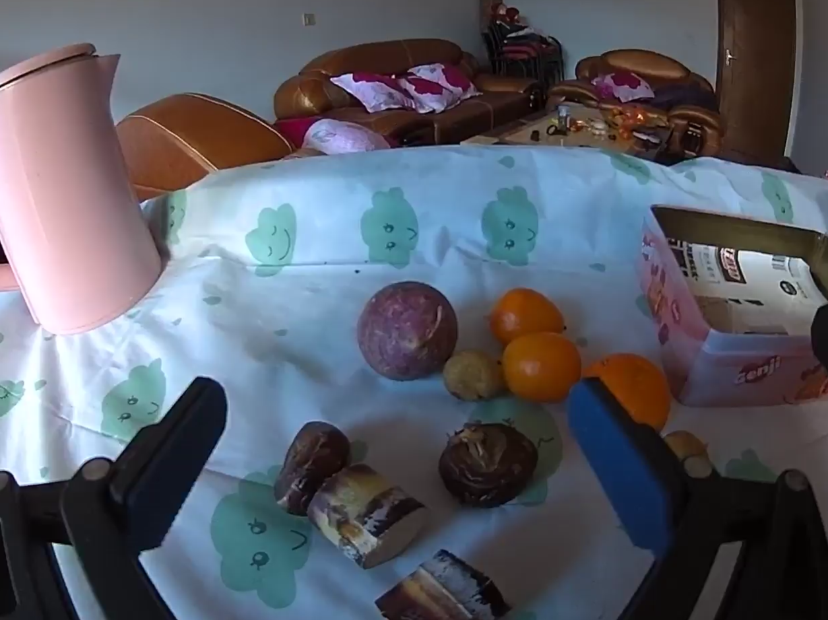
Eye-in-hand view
Is the width of the purple round fruit located at (405, 330) greater than 0.084 meters?
A: No
B: Yes

A

right or left: where does the purple round fruit located at (405, 330) have to go to get to the tall pink plastic kettle?
A: right
B: left

B

